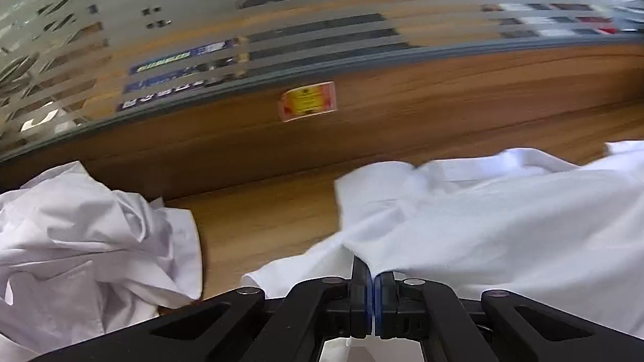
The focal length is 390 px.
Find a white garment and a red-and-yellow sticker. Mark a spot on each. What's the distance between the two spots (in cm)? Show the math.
White garment: at (69, 261), depth ≈ 25.7 cm
Red-and-yellow sticker: at (317, 98), depth ≈ 42.8 cm
Difference across the image ≈ 26.5 cm
Depth difference = 42.8 - 25.7 = 17.1 cm
Straight-line distance = sqrt(difference across the image^2 + depth difference^2) = sqrt(26.5^2 + 17.1^2) = 31.5 cm
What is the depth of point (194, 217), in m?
0.436
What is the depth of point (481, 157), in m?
0.485
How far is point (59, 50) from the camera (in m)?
0.299
